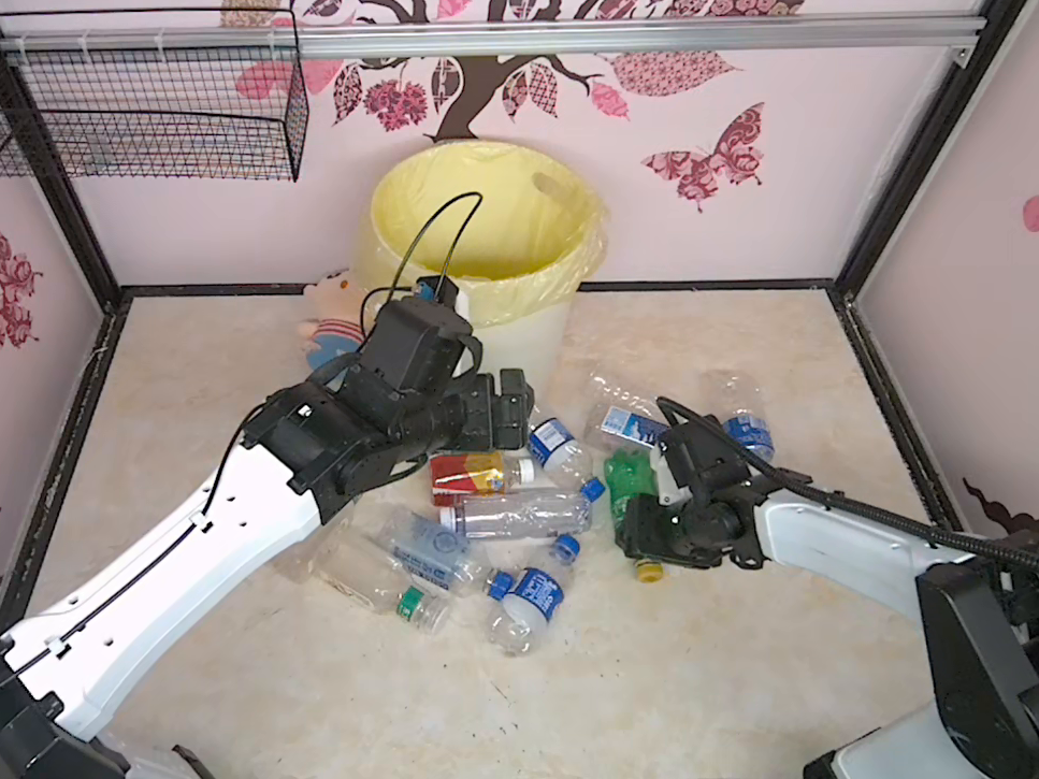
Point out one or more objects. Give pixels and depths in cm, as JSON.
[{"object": "black wire mesh basket", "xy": [215, 111], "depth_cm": 81.0}]
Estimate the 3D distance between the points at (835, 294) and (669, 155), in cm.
38.6
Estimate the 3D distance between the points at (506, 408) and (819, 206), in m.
0.818
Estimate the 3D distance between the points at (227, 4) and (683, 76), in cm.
58.2
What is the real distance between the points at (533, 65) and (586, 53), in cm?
6.8
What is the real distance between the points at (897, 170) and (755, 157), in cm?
19.8
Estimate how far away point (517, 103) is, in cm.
105.0
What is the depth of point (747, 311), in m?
1.220
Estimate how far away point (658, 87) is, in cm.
103.7
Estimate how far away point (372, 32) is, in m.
0.947
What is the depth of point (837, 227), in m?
1.263
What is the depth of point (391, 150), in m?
1.078
